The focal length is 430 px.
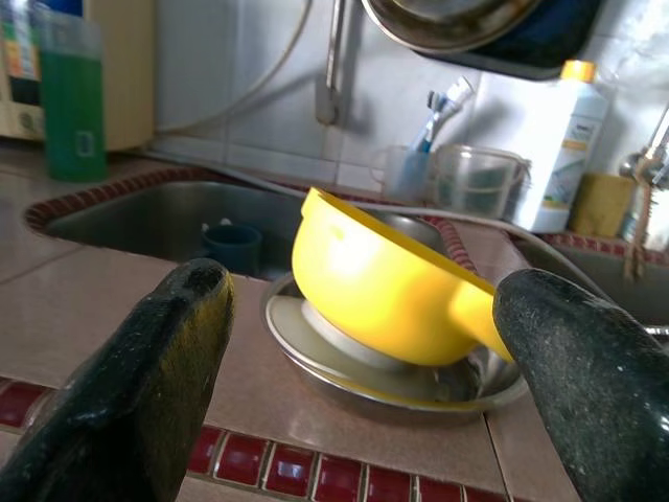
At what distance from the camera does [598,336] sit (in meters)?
0.071

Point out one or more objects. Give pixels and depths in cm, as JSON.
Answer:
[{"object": "shallow metal plate", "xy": [354, 371], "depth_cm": 18.7}]

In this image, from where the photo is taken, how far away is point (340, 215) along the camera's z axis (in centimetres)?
18.1

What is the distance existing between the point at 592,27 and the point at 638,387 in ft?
2.191

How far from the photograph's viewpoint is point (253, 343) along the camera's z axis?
0.797 ft

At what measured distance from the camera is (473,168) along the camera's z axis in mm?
566

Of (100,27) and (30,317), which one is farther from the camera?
(100,27)

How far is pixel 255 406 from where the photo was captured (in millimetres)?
196

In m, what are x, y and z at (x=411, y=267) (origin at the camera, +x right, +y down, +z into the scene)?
(0.029, 0.008, 0.168)

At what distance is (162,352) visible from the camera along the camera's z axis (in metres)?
0.064

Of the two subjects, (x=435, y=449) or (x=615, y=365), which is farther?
(x=435, y=449)

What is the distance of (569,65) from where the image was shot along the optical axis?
55.9cm

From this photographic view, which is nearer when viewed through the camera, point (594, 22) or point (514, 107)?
point (594, 22)

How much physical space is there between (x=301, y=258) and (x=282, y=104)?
21.24 inches

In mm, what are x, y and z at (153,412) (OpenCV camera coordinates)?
(-27, 24, 61)

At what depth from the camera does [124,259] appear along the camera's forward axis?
31.8cm

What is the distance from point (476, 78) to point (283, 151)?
32.3 centimetres

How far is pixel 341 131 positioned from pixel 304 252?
522 millimetres
